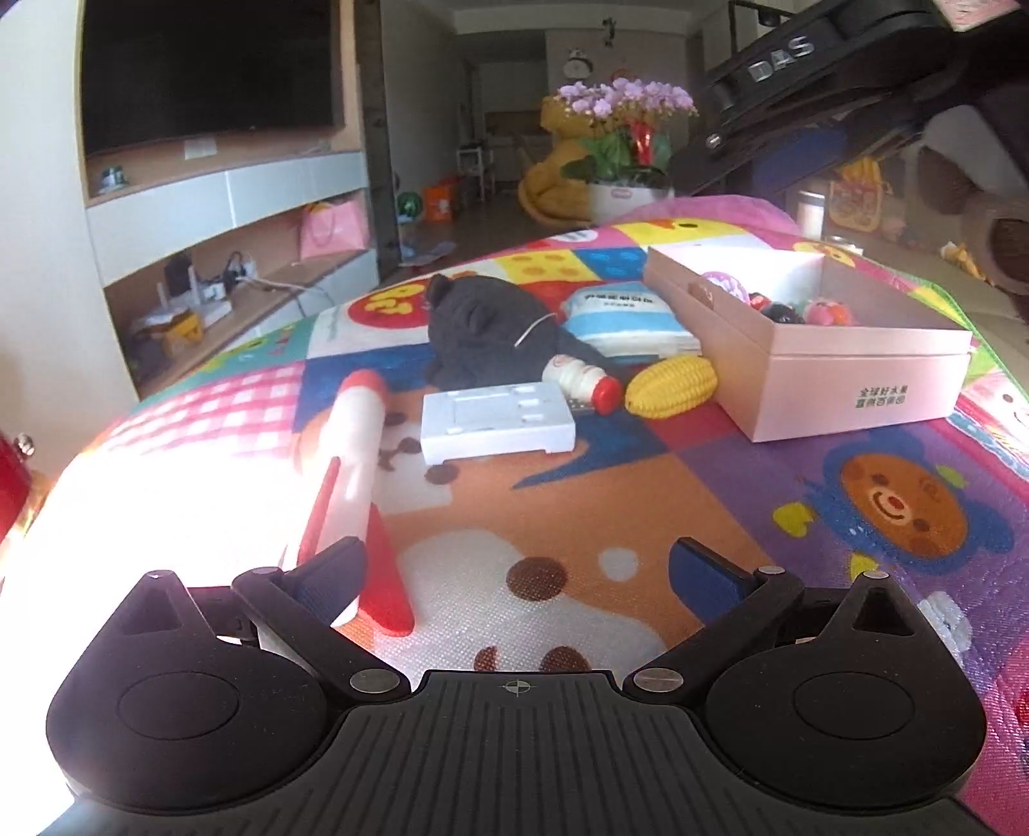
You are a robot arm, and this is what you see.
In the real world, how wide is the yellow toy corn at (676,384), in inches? 1.2
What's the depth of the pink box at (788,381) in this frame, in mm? 217
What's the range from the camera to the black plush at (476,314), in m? 0.252
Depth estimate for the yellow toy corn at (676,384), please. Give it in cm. 25.0
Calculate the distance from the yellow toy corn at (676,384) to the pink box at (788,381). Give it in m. 0.061
